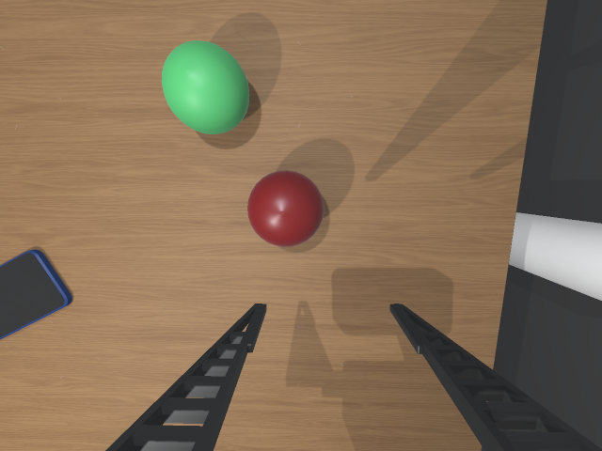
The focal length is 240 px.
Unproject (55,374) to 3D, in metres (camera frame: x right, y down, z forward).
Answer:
(-0.291, 0.177, 0.288)

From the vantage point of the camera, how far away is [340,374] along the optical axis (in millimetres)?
276

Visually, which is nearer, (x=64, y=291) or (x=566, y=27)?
(x=64, y=291)

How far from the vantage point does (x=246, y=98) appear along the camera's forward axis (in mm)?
197

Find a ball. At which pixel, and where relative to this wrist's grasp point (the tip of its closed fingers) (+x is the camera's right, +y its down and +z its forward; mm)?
(285, 209), offset (-27, -59, 42)

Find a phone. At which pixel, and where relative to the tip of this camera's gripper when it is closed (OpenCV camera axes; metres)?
(29, 291), offset (-0.309, 0.025, 0.124)

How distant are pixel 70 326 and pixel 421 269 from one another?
1.302ft

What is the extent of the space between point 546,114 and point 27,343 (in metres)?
0.931

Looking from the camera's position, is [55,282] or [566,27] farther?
[566,27]

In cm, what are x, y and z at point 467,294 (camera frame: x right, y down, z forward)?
(17.5, 7.3, 25.6)

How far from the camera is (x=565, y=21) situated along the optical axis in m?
0.465

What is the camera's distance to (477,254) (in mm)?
249

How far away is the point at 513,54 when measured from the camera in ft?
0.716

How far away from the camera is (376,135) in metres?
0.233

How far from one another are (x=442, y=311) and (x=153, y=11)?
16.06 inches

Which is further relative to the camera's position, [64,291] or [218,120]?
[64,291]

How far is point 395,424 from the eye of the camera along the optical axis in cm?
28.4

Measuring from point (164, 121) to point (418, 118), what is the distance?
0.245 m

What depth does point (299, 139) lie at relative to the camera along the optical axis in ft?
0.774
